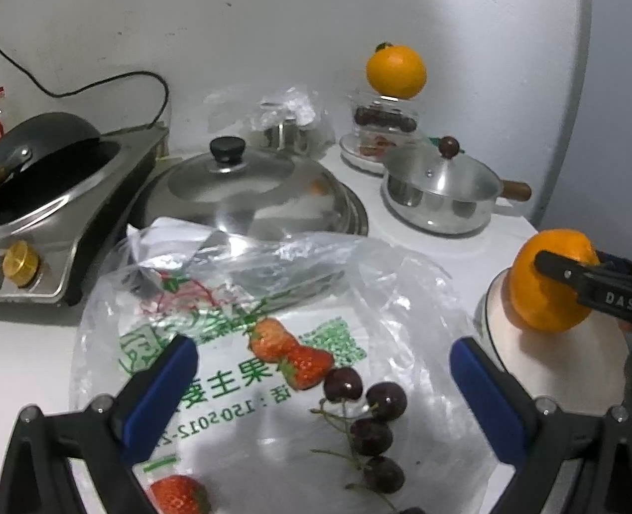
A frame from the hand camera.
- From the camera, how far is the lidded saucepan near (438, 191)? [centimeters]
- About 32.5 centimeters.
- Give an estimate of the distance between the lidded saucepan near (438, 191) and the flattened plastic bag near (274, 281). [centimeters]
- That's roughly 21.8 centimeters.
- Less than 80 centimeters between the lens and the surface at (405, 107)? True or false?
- True.
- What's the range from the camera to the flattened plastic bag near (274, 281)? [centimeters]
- 22.8 centimeters or so.
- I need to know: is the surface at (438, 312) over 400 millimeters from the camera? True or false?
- False.
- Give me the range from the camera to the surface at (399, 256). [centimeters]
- 20.5 centimeters.
